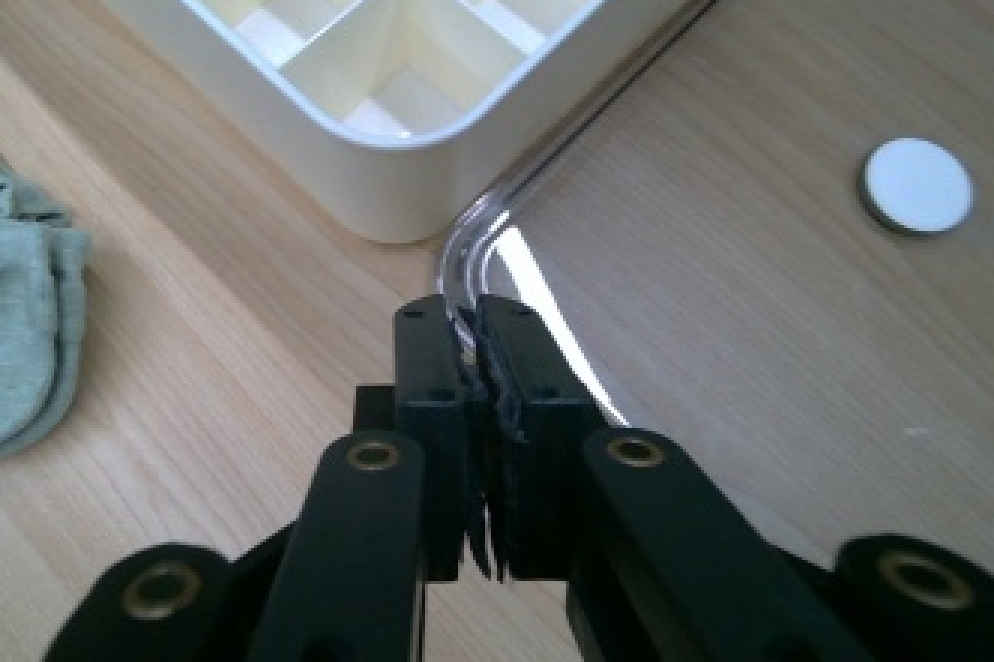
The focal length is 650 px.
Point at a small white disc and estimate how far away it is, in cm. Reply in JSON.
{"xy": [920, 187], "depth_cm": 22.0}
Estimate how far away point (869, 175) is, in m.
0.22
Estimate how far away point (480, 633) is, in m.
0.18
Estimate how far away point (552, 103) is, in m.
0.18
